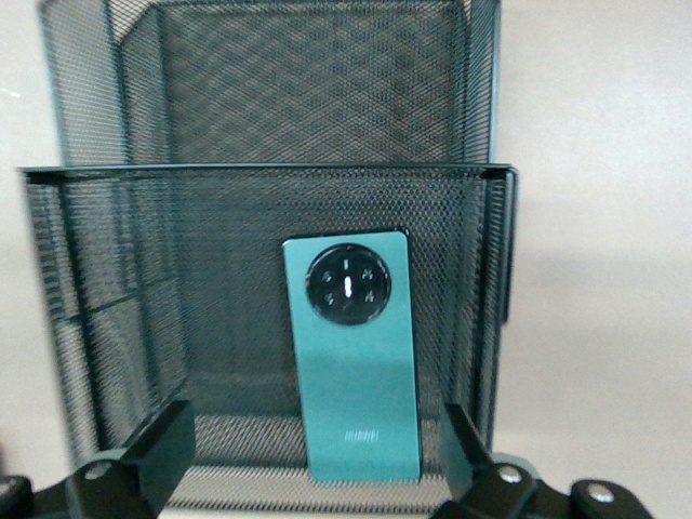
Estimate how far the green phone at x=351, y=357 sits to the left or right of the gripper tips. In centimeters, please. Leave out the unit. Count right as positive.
1.3
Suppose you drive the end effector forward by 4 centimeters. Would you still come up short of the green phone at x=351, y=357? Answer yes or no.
Yes.
